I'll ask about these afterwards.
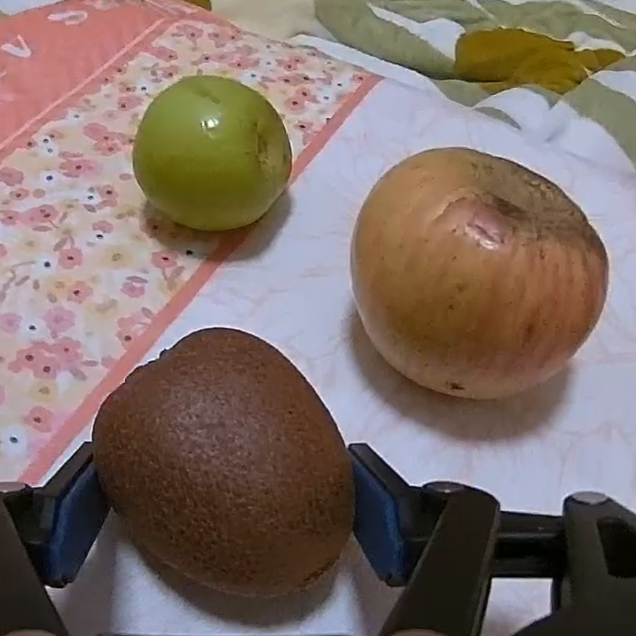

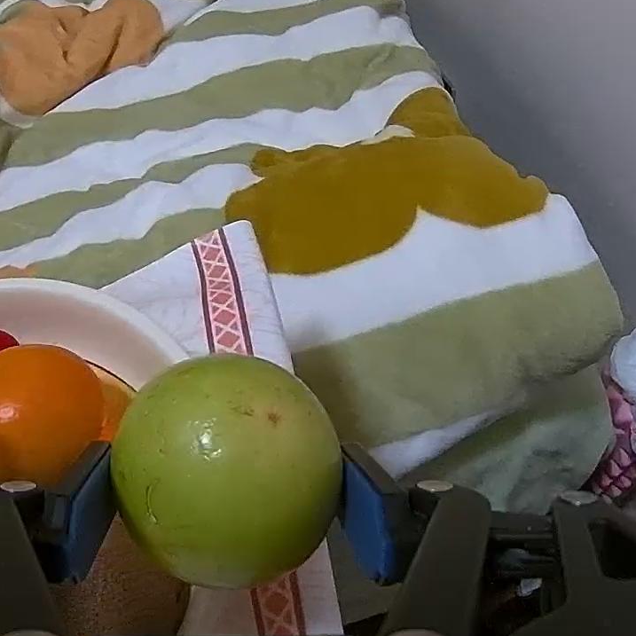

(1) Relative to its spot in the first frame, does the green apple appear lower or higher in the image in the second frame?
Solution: Lower
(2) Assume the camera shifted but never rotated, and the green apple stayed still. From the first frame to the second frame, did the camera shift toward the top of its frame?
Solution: Yes
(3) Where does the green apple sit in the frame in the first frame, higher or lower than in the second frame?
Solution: Higher
